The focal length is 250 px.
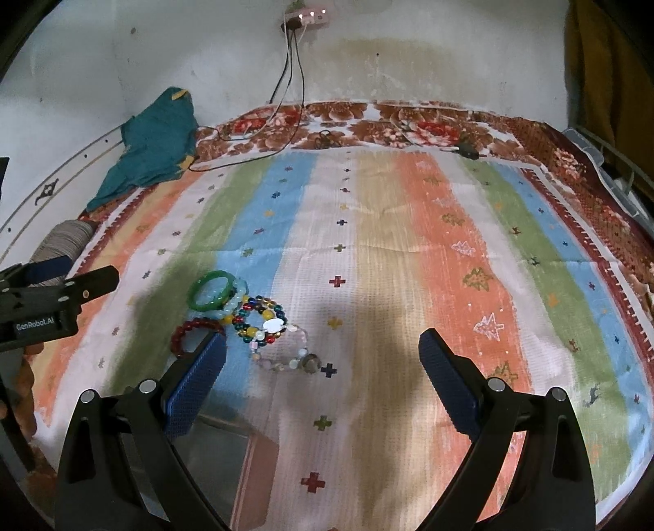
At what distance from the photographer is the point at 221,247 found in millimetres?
395

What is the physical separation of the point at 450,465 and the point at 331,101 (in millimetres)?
1028

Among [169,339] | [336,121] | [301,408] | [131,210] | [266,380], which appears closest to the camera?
[301,408]

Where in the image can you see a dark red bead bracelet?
(187,327)

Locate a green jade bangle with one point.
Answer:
(210, 289)

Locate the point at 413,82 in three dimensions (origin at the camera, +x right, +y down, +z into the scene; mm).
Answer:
(319, -682, 705)

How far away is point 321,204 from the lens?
0.450 meters

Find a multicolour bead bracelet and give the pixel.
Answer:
(258, 317)

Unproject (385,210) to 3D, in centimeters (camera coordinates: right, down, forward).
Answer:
(10.2, -9.9, 42.1)

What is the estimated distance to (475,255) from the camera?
12.84 inches

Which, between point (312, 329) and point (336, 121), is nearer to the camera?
point (312, 329)

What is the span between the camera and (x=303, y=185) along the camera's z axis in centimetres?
50.9

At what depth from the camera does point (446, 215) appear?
394 millimetres

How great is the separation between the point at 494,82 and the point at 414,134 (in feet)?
1.632

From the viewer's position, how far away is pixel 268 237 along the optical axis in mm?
396

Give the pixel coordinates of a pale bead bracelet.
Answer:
(236,302)

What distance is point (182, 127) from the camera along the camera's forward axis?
78.2 cm

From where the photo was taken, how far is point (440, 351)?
9.2 cm

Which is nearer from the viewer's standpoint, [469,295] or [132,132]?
[469,295]

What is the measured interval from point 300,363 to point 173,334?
0.174 meters

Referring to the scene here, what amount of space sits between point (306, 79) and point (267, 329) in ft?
2.992

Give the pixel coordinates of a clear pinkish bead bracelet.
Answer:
(281,350)
